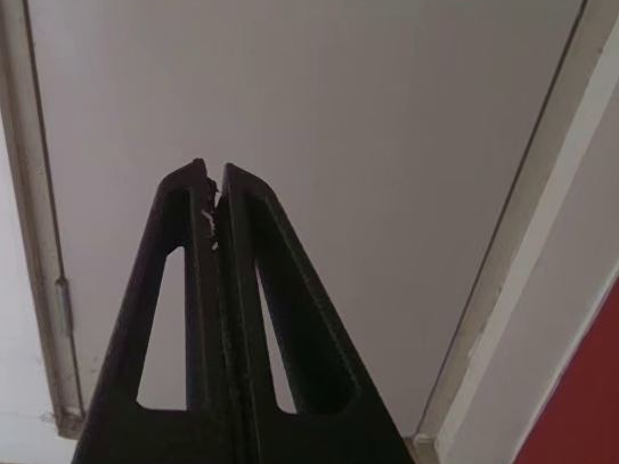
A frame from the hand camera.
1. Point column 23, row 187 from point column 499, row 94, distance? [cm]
50.2
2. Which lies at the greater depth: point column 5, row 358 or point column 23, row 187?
point column 5, row 358
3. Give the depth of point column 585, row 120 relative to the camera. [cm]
77.0
